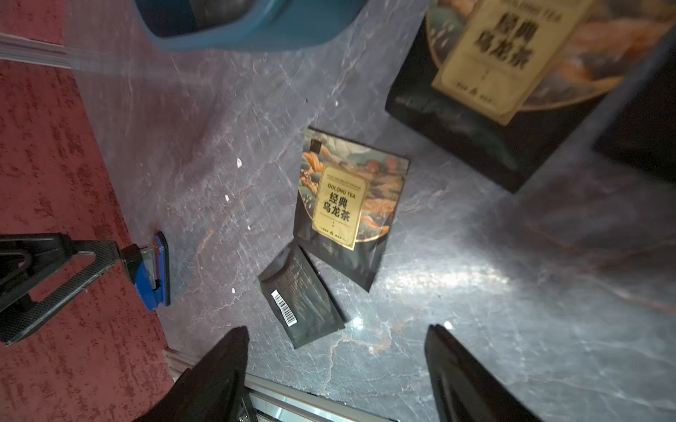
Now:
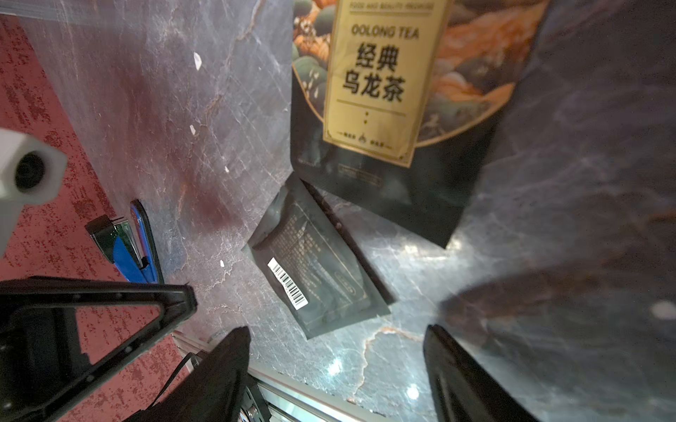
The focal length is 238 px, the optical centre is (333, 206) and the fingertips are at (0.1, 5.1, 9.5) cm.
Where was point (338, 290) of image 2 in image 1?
[317, 313]
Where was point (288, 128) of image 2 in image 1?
[293, 215]
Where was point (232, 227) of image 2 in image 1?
[246, 265]
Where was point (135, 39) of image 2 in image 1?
[192, 134]
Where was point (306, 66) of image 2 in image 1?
[305, 191]
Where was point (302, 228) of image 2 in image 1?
[297, 273]
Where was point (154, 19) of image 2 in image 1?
[211, 131]
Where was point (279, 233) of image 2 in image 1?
[281, 274]
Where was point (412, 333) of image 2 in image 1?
[357, 341]
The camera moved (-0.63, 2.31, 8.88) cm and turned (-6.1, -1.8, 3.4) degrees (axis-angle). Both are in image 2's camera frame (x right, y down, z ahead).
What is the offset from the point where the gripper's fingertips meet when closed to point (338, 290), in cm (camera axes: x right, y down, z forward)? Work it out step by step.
In image 1: (317, 313)
Lens distortion: small
With the camera's turn undone = (317, 313) rotated by (6.1, 1.8, -3.4) degrees = (330, 284)
Disparity in x = 330 - 338 = -8 px, too small to triangulate
Depth ≈ 13.2 cm
Right of the camera ≈ 0.3 cm
Down from the camera ≈ 4.4 cm
Offset = (right, down, depth) - fingertips = (0.3, 4.4, 13.2) - (0.1, 5.1, 9.5) = (0.2, -0.7, 3.7) cm
Between the fingers? no
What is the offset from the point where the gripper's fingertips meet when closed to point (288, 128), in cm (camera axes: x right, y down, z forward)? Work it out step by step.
In image 1: (293, 215)
Lens distortion: small, but non-square pixels can throw off triangulation
Depth ≈ 11.8 cm
Right of the camera ≈ -2.2 cm
Down from the camera ≈ -3.6 cm
Offset = (right, down, depth) - fingertips = (-2.2, -3.6, 11.8) - (0.1, 5.1, 9.5) = (-2.3, -8.7, 2.3) cm
Between the fingers? no
